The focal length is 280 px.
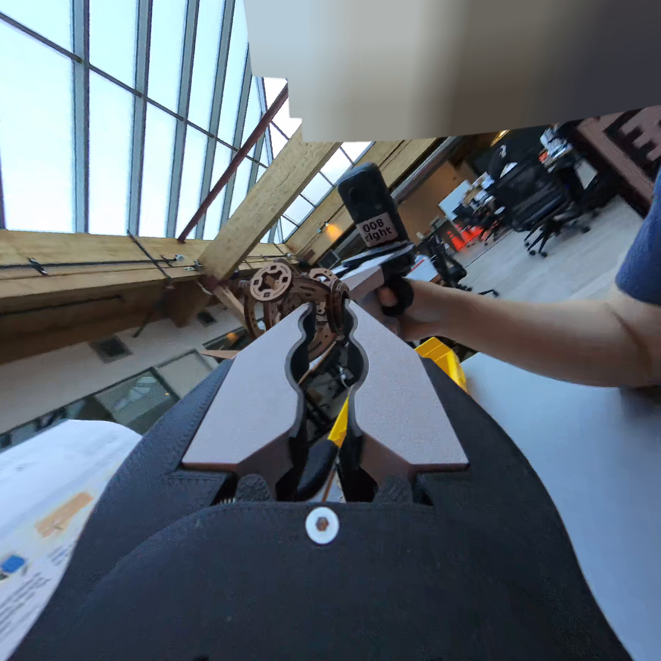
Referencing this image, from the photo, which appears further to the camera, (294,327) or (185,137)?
(185,137)

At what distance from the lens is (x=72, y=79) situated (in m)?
3.228

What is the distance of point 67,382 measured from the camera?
3677 mm

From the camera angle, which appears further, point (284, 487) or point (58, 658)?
point (284, 487)

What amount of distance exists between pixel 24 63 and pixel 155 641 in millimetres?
4959

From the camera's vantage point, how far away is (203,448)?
6.7 cm

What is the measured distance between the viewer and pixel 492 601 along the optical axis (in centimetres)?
4.2

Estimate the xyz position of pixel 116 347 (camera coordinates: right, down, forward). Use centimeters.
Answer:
(-339.2, 27.2, 444.1)

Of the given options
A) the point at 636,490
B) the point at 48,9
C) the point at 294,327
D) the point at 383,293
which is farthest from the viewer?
the point at 48,9

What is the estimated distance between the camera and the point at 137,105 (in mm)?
3896

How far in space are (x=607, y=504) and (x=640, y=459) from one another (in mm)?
58

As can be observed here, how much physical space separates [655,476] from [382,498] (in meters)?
0.364

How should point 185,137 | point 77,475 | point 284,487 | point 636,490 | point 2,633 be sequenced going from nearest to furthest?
point 636,490 < point 2,633 < point 77,475 < point 284,487 < point 185,137

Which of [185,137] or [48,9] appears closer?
[48,9]

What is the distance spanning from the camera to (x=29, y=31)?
108.26 inches

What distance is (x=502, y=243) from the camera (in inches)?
193.81

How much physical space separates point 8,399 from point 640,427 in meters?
4.928

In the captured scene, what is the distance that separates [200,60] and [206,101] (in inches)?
21.02

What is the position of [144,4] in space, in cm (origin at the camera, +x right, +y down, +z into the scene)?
(-233.4, -408.3, 351.3)

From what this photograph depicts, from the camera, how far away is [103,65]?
11.201 feet

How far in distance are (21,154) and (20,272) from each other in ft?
4.504

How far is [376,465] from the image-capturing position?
0.070 m

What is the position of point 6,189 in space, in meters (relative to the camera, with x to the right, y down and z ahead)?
(-3.504, -1.517, 3.035)
